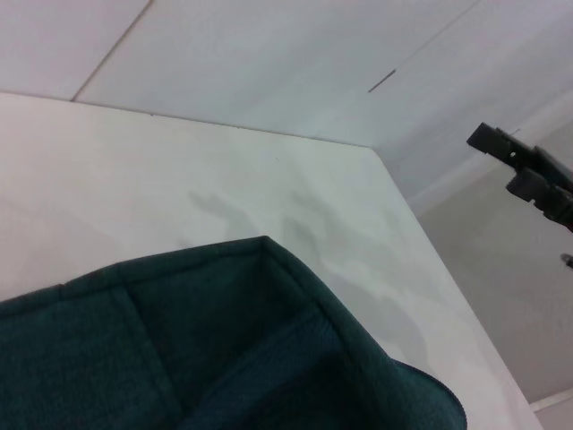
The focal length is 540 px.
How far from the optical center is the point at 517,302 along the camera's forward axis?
144.4 cm

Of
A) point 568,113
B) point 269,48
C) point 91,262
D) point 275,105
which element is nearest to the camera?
point 91,262

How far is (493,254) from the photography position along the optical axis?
4.818ft

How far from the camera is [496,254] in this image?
1.46m

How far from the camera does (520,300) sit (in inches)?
56.62

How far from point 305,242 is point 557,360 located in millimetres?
1102

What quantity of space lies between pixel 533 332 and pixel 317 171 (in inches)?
39.44

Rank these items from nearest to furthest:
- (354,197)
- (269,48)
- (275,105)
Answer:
(269,48)
(275,105)
(354,197)

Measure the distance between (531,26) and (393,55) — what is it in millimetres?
241

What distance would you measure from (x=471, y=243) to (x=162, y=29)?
1.27m

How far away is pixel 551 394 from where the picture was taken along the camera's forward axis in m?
1.42

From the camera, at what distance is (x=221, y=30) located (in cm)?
44.1

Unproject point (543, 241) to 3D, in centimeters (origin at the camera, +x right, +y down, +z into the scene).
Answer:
(67.0, 6.1, 140.3)

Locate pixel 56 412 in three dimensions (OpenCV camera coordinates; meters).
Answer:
(-0.108, 0.094, 0.265)

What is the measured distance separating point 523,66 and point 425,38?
32.6 centimetres

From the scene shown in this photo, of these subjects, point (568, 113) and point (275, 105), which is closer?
point (275, 105)

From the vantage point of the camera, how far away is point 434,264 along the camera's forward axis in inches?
32.84

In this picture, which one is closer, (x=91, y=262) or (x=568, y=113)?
(x=91, y=262)

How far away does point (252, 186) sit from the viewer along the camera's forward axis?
577mm

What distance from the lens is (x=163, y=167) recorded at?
48.5cm

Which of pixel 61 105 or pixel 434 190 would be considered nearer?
pixel 61 105

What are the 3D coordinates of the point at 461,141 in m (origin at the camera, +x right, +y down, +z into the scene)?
(0.366, -0.153, 1.111)

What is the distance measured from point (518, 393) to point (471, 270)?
73.4cm
